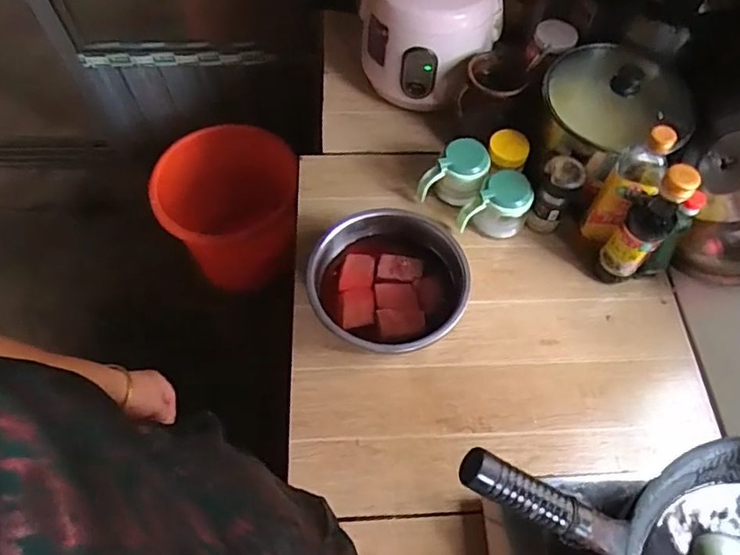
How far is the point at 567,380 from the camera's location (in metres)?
0.793

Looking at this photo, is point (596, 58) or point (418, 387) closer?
point (418, 387)

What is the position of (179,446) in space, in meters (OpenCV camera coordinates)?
(-0.136, 0.121, 0.405)

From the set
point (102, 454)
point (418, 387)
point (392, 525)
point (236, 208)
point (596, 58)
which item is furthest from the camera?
point (236, 208)

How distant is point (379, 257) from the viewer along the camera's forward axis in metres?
0.832

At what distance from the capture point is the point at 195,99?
1434 mm

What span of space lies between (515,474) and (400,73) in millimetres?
688

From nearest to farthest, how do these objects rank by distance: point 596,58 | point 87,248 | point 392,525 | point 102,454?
point 102,454 < point 392,525 < point 596,58 < point 87,248

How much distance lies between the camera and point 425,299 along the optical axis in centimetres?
80.4

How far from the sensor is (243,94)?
140.8 centimetres

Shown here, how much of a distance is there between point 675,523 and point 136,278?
1410 mm

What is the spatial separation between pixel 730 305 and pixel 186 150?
110.2cm

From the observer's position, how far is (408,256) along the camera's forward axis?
83.3cm

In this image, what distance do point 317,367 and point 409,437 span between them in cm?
15.9

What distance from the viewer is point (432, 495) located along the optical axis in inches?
28.02

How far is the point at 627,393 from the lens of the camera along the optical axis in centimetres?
78.6

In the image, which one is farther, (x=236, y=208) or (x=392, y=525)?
(x=236, y=208)

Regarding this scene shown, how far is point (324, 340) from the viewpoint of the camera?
80.8 cm

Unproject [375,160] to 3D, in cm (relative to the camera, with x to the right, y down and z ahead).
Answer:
(1.1, -20.3, 97.1)

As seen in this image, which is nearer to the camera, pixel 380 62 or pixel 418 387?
pixel 418 387

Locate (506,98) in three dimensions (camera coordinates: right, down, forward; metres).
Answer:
(0.214, -0.279, 0.868)

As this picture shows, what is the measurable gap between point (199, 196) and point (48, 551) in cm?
114.9

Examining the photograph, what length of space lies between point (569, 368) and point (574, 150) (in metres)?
0.319
